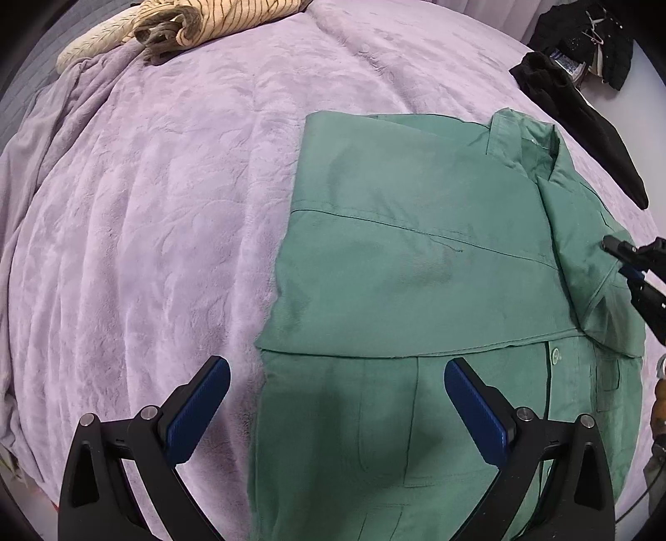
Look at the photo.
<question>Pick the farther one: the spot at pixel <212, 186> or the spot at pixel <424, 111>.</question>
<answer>The spot at pixel <424, 111> is the farther one.</answer>
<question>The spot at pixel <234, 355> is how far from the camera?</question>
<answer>The depth is 15.7 centimetres.</answer>
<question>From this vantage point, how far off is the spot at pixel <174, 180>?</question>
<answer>It's roughly 19.7 centimetres from the lens.</answer>
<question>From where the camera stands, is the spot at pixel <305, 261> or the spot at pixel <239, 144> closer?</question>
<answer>The spot at pixel <305, 261>, by the look of it.</answer>
